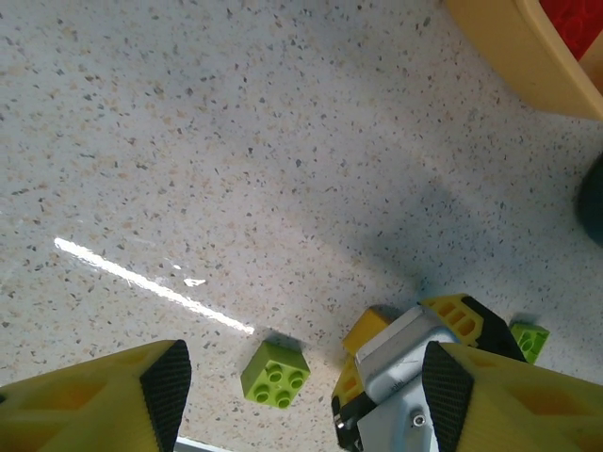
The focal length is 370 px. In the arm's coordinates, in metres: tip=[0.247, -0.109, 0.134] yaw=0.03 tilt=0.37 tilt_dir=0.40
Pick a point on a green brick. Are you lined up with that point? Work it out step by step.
Green brick: at (273, 375)
Where the gripper would land: (232, 216)
Gap right in the image ≈ 0.014 m
Gap up in the image ≈ -0.098 m
Image right, in the arm's axes = (cos(yaw), sin(yaw)) = (cos(0.03), sin(0.03)) = (1.000, 0.030)
Image up, in the arm's axes = (-sin(yaw), cos(yaw)) = (-0.030, 1.000)
Move = gap right × image right + gap up × image up = 0.014 × (1.000, 0.030) + (-0.098) × (-0.030, 1.000) = (0.017, -0.098) m
Target = tip + move = (0.247, -0.109) + (0.017, -0.098) = (0.264, -0.207) m
Length of the move = √(0.017² + (-0.098)²) = 0.099 m
Lined up (within 0.02 m)? 0.099 ≥ 0.02, so no
